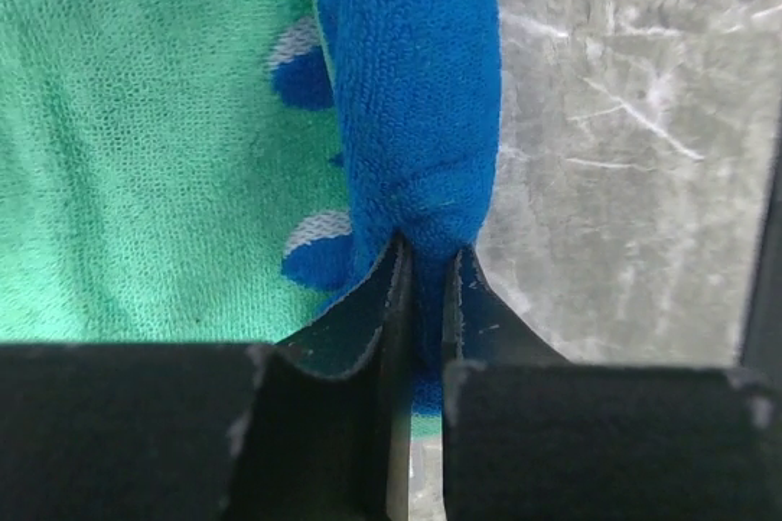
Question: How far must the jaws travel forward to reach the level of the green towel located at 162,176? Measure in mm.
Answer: 6 millimetres

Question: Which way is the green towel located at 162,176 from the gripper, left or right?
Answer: left

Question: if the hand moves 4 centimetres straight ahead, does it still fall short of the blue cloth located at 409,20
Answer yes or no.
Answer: no

